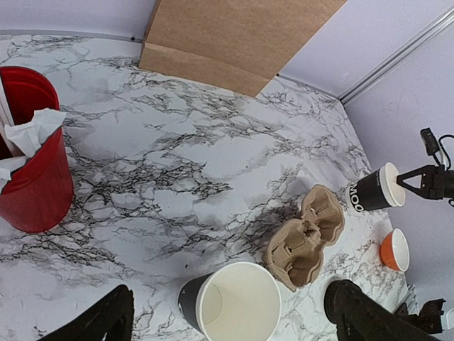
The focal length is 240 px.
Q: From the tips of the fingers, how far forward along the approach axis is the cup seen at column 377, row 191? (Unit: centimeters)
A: 27.9
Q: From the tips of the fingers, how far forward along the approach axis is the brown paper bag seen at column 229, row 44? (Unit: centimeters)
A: 36.7
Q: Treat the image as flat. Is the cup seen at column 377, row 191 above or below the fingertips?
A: above
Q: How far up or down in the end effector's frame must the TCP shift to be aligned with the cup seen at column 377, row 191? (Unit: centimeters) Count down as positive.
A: 10.2
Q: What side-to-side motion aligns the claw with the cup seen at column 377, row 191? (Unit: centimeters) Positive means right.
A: 27.0
